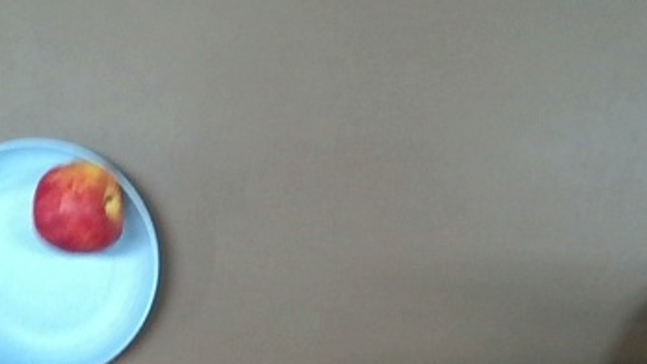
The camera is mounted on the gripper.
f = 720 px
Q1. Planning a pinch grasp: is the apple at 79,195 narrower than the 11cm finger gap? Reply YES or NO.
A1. YES

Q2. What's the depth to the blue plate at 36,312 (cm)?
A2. 61.8cm

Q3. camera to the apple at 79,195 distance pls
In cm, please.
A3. 53.7cm

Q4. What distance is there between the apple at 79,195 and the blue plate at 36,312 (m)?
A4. 0.135m

